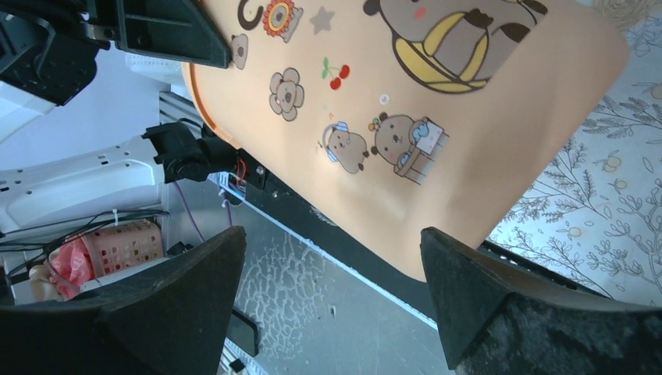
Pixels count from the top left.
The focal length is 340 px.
Question: Estimate the distance from the camera to the spot at pixel (322, 82). Measure in centimeters.
Answer: 19.3

Question: Compute the depth of the spot at pixel (276, 297) in camera coordinates. Measure in centimeters.
Answer: 62.0

Question: Where along the depth axis is the spot at pixel (575, 61), counting from the camera, in centimeters?
Answer: 14.0

Question: From the camera's point of view, is the spot at pixel (546, 210) or the spot at pixel (13, 151) farther away?
Answer: spot at pixel (13, 151)

Question: is the camera less than 31 cm away from the spot at pixel (499, 18)
Reply YES or NO.
Answer: YES.

Question: distance camera the spot at pixel (418, 219)
Measure in centimeters.
Answer: 18.1

Question: how far away is the spot at pixel (546, 210) from the spot at pixel (322, 82)
Measure in centimeters.
Answer: 26.0

